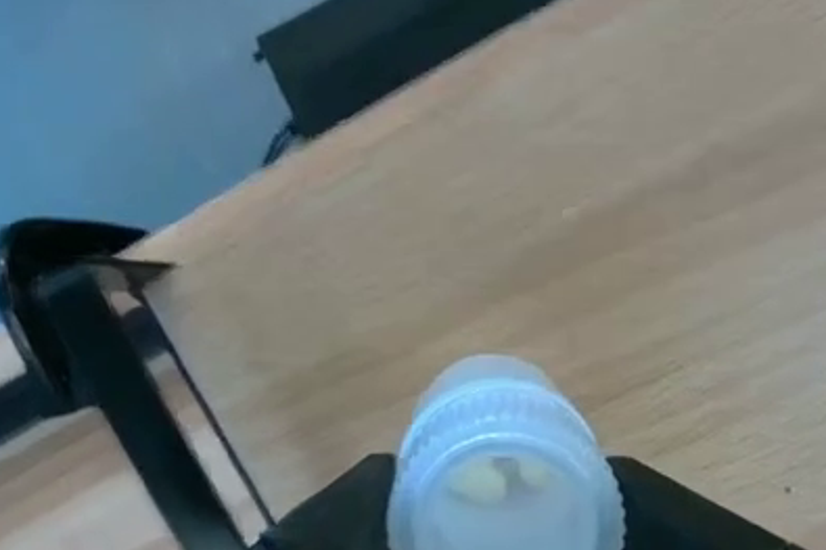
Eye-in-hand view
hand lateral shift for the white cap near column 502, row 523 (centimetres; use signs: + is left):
0.3
